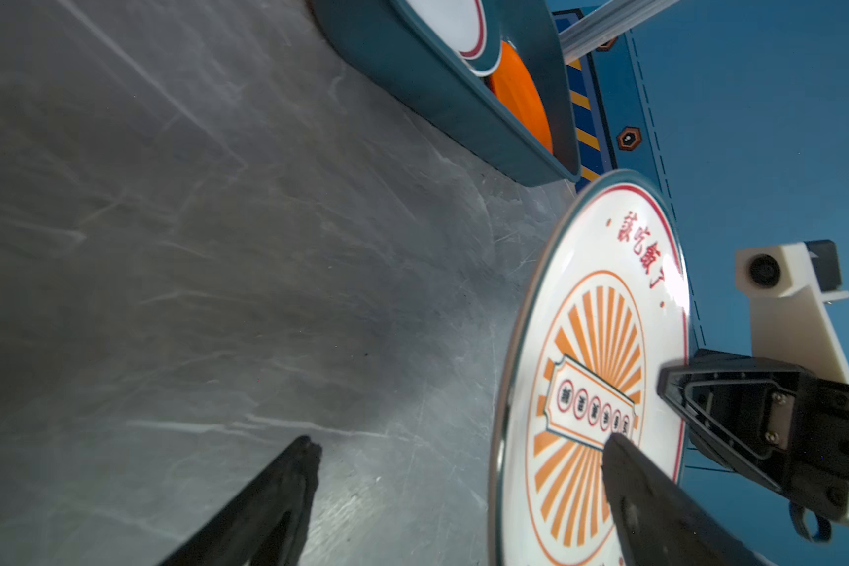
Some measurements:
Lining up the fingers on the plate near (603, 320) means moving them sixty-three millimetres right and three millimetres up.
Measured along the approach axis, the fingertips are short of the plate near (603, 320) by fifty-seven millimetres.
